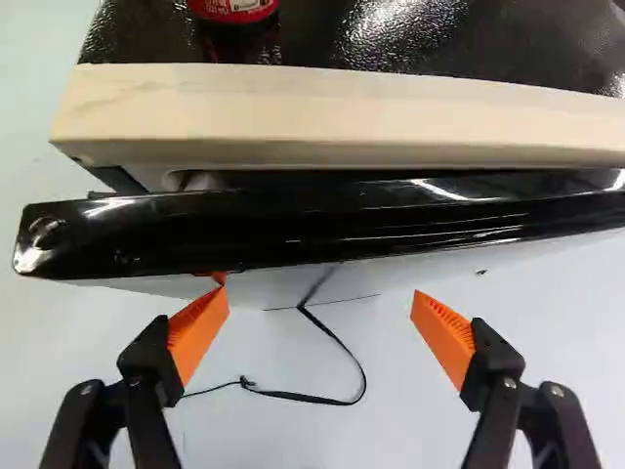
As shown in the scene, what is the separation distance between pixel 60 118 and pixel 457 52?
0.861ft

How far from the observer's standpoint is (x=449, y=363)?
0.131m

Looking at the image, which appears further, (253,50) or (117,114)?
(253,50)

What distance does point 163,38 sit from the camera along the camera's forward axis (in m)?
0.153

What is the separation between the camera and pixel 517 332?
946 mm

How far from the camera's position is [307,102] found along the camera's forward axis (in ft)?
0.458

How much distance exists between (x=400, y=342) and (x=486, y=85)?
2.878ft

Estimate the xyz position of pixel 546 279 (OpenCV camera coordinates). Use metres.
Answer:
(1.009, 0.158, 1.038)

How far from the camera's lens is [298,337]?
815 millimetres

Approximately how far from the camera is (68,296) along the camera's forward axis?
2.454 ft

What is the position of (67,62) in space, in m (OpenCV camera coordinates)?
(-1.225, -0.880, 1.048)

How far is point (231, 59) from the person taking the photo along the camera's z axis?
0.154m

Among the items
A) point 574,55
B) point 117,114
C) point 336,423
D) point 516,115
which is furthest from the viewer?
point 336,423

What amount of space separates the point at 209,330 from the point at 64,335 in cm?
96.0

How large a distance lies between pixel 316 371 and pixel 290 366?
0.093 metres

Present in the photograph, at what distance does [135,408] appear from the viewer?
0.090 metres

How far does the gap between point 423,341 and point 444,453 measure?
362 millimetres

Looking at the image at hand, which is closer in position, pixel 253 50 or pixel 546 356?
pixel 253 50

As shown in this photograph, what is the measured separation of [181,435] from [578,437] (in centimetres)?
96.4

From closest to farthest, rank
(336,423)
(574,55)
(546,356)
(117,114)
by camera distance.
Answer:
(117,114)
(574,55)
(336,423)
(546,356)

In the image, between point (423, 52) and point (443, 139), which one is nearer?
point (443, 139)

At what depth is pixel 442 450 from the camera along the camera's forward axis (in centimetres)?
78.3

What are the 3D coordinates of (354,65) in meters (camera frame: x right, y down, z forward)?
(0.022, -0.126, 0.163)
